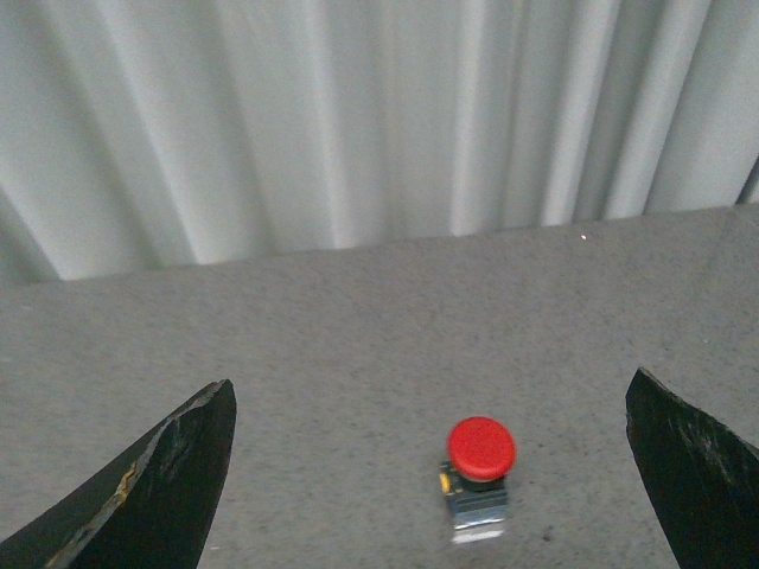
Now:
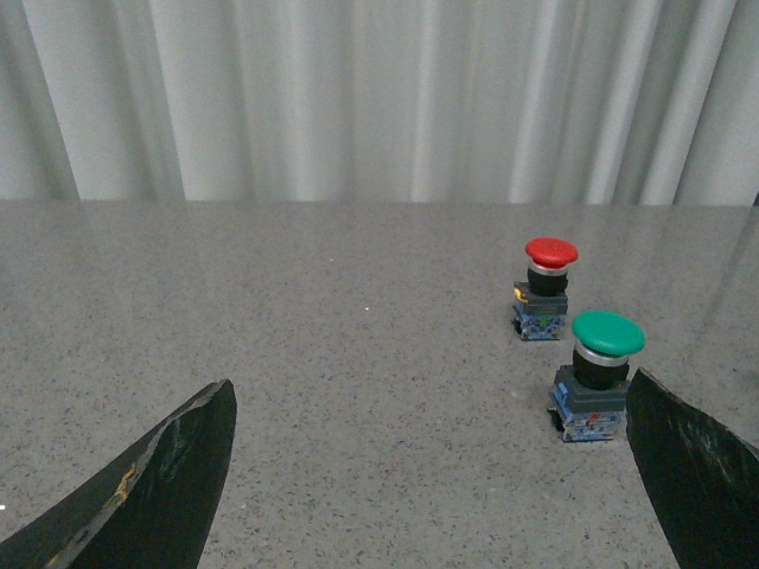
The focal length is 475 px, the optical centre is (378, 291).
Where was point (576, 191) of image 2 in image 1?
[531, 208]
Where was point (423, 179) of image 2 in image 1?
[344, 219]
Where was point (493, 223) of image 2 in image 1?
[431, 276]
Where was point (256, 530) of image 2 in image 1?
out of view
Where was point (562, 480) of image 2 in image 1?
out of view
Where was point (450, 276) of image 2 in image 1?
[372, 398]
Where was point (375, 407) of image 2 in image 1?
out of view
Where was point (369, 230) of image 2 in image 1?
[279, 310]
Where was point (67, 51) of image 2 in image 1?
out of view
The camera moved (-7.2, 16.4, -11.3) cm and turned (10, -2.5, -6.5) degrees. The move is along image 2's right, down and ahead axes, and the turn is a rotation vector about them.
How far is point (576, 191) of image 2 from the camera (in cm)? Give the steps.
In image 1: (531, 208)
Lens distortion: small
Without the rotation = (531, 208) rotated by (-10, 2.5, 6.5) degrees = (556, 310)
Disparity in y = 310 - 191 = 119 px
Pixels from centre = 310 - 291 = 19 px
Depth = (focal length * move down - pixels from centre * move ahead) / disparity = (475 * 16.4 - 19 * (-11.3)) / 119 = (7790 - (-214.7)) / 119 = 8004.7 / 119 = 67.3 cm
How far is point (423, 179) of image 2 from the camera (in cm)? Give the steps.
In image 1: (344, 219)
Lens distortion: small
Without the rotation = (344, 219) rotated by (-10, 2.5, 6.5) degrees = (369, 300)
Disparity in y = 300 - 179 = 121 px
Pixels from centre = 300 - 291 = 9 px
Depth = (focal length * move down - pixels from centre * move ahead) / disparity = (475 * 16.4 - 9 * (-11.3)) / 121 = (7790 - (-101.7)) / 121 = 7891.7 / 121 = 65.2 cm
